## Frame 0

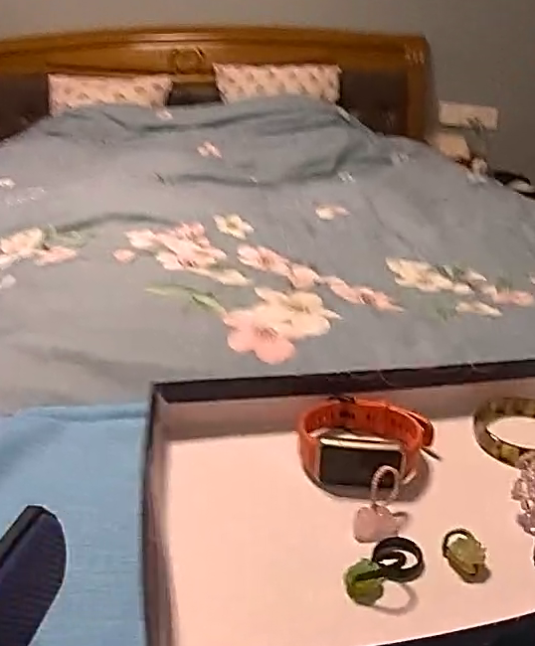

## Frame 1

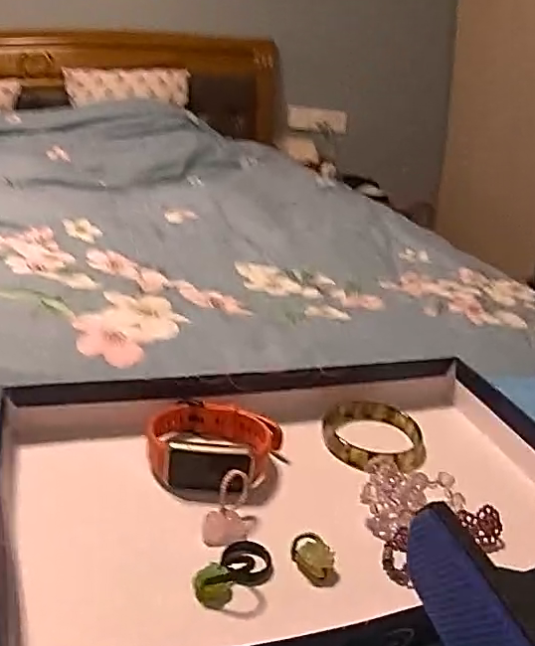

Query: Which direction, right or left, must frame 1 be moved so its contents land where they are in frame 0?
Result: right
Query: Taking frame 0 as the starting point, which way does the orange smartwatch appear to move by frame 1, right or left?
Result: left
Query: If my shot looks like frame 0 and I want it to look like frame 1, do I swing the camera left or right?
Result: right
